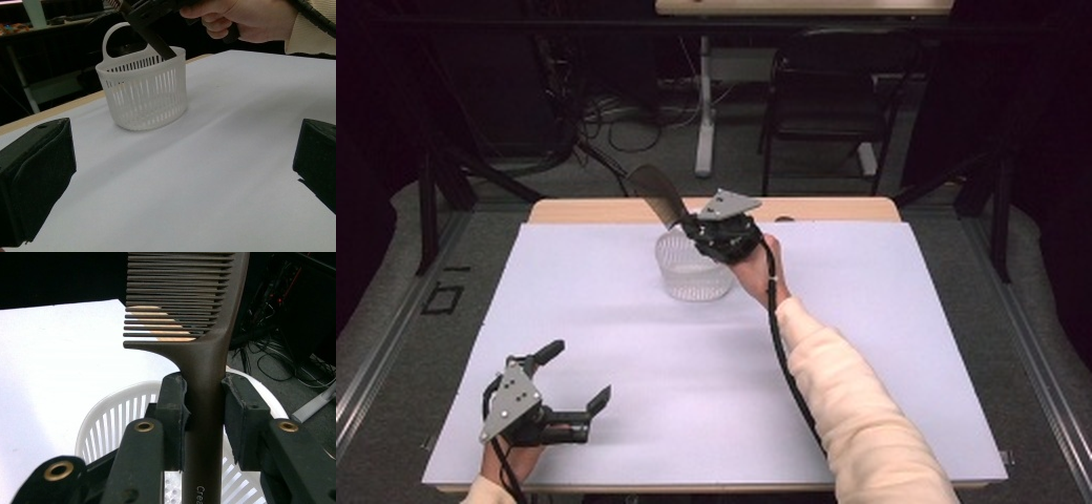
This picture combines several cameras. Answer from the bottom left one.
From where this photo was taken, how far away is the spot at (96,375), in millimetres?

308

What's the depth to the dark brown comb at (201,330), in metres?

0.084

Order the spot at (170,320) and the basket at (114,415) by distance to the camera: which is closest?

spot at (170,320)

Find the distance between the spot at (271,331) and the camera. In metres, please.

1.730

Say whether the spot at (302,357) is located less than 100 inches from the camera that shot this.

Yes.

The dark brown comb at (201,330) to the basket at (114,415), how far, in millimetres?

117

